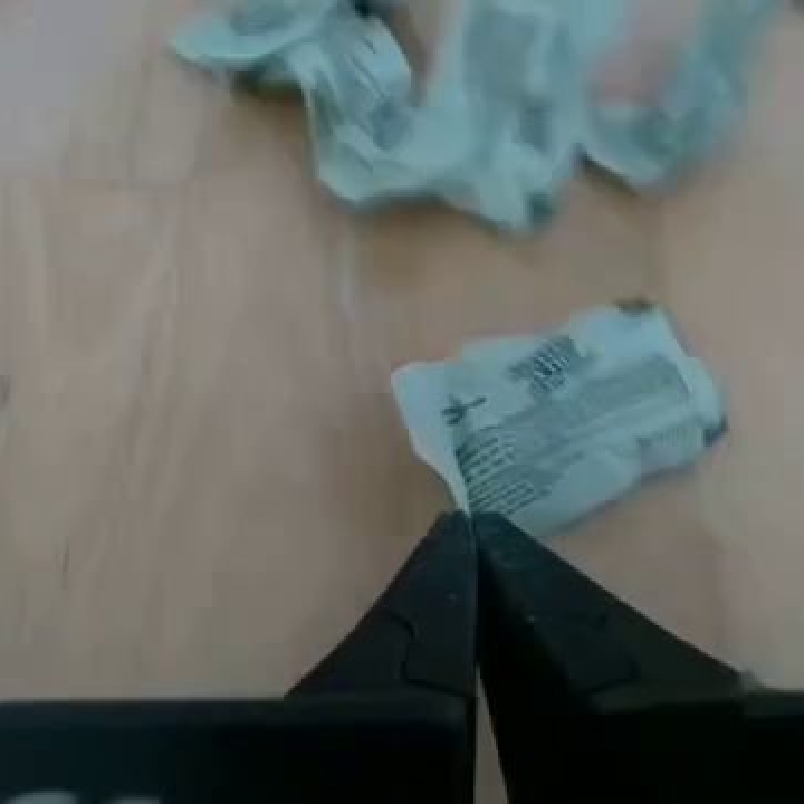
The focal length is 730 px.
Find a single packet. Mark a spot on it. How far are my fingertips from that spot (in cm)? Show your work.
Where the fingertips would meet: pixel (463, 536), depth ≈ 11.0 cm
Single packet: pixel (570, 414), depth ≈ 11.6 cm
Ahead = object depth − fingertip depth = 11.6 − 11.0 = 0.6 cm
Right of the fingertips ≈ 1.8 cm
Down from the fingertips ≈ -1.8 cm
Distance = √(ahead² + right² + down²) = √(0.6² + 1.8² + (-1.8)²) = 2.6 cm
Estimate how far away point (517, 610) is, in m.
0.08
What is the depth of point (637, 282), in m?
0.13
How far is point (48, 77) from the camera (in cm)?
15.5
